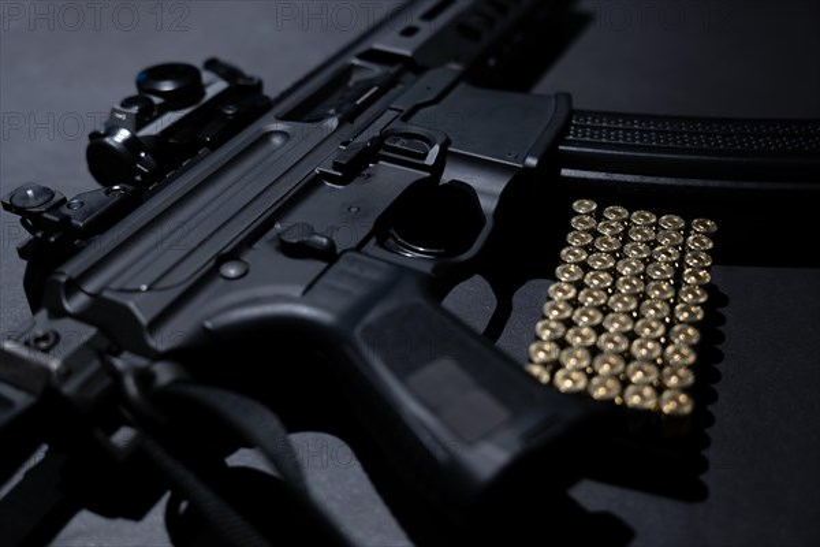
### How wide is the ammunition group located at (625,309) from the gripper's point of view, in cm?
5.9 cm wide.

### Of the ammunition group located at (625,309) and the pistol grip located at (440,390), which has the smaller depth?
The pistol grip is closest.

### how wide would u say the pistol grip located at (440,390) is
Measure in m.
About 0.047 m, judging by the image.

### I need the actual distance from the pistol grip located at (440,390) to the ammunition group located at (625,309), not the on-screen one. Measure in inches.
The distance is about 4.3 in.

